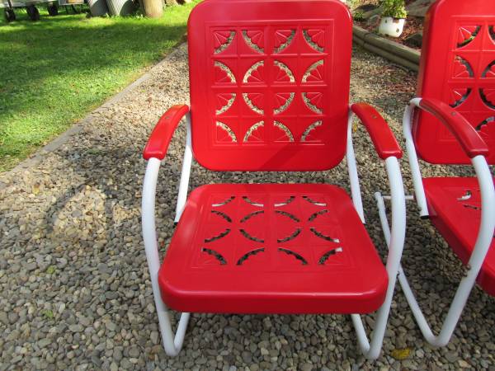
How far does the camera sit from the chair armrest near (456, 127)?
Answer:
Around 142.0 cm.
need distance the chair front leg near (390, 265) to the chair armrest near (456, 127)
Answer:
Around 38.5 cm.
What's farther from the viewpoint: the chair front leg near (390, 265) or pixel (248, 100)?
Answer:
Pixel (248, 100).
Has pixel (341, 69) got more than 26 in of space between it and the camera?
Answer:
Yes.
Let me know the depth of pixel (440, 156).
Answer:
Around 176.3 cm.
